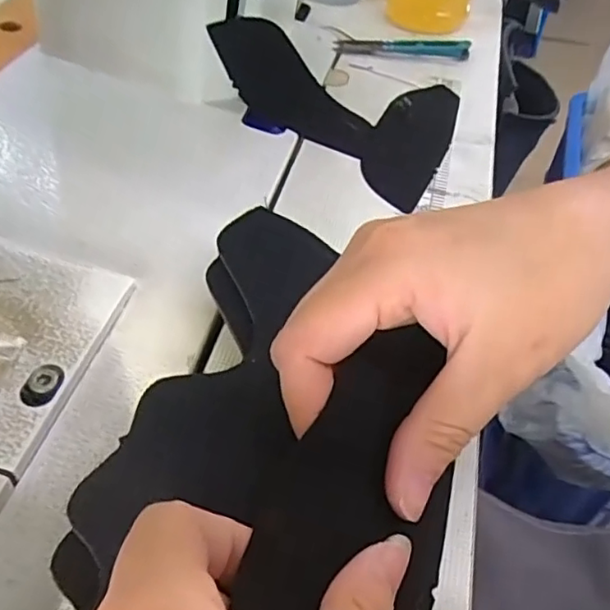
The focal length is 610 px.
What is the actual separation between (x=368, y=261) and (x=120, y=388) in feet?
0.412

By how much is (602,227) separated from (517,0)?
2.313 ft

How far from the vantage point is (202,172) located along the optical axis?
337 mm

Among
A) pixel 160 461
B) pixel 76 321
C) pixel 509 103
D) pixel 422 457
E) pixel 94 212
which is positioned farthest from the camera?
pixel 509 103

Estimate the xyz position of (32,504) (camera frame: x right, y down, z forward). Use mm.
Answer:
(-92, 67, 208)

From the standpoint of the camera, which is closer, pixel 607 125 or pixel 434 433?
pixel 434 433

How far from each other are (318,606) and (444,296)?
8.5cm

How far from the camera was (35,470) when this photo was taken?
0.215 metres

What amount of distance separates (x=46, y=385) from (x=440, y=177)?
0.245m

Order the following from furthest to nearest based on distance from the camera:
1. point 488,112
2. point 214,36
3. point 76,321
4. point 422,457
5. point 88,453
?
point 488,112 > point 214,36 > point 76,321 > point 88,453 > point 422,457

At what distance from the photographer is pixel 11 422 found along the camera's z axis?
21.6cm

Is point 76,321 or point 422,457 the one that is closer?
point 422,457

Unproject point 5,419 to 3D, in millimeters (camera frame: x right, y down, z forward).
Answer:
(-105, 40, 216)

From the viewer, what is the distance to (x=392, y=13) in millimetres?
495

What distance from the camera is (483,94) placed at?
1.363 ft

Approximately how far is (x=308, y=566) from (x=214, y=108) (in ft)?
0.970

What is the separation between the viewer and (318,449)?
0.620 feet

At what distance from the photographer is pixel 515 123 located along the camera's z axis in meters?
0.500

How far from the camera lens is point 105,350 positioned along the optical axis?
252 mm

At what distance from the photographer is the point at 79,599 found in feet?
0.554

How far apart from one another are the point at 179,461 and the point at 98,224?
0.151 meters

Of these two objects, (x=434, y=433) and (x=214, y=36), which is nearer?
(x=434, y=433)

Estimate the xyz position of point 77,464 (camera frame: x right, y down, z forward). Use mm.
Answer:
(-81, 57, 219)
